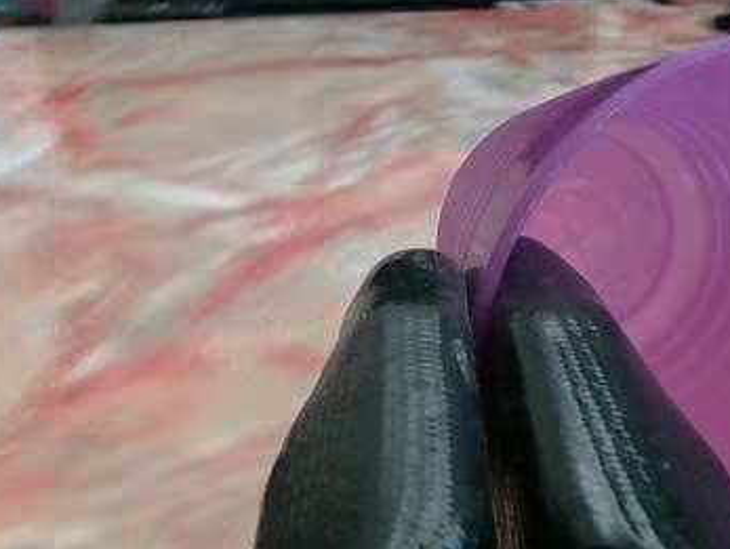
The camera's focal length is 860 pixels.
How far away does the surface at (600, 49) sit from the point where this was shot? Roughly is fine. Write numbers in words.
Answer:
Thirty-one inches
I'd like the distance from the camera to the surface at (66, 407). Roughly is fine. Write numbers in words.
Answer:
Fourteen inches
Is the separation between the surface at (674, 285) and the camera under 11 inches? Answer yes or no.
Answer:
Yes
